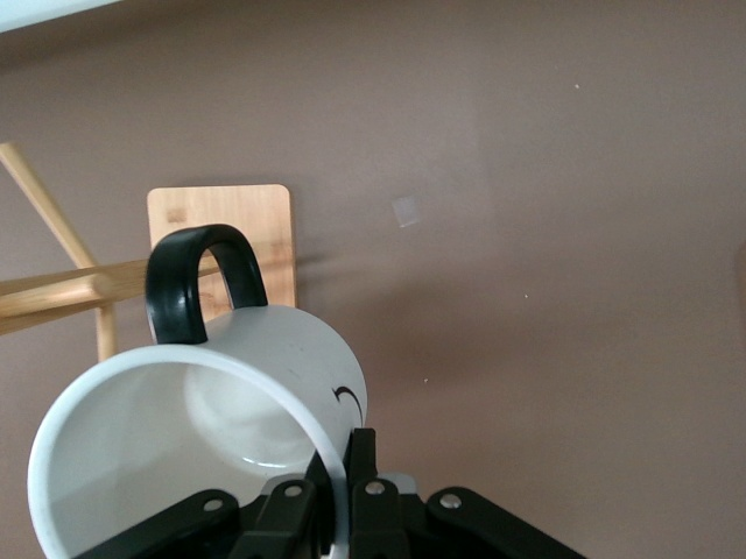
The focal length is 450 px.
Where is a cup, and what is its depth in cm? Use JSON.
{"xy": [226, 407], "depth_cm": 18.8}
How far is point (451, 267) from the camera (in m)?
0.496
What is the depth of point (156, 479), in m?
0.160
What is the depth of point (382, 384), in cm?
52.2
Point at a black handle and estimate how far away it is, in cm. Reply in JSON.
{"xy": [171, 276], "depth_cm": 12.1}
